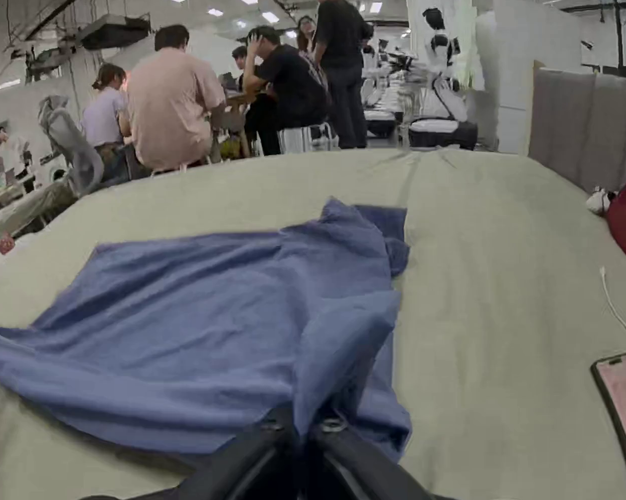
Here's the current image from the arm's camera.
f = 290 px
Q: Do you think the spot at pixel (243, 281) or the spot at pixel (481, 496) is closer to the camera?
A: spot at pixel (481, 496)
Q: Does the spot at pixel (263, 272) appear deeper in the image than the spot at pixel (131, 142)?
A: no
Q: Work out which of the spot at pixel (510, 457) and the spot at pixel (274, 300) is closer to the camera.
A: spot at pixel (510, 457)
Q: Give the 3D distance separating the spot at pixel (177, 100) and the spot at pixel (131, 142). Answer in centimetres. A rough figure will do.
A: 54
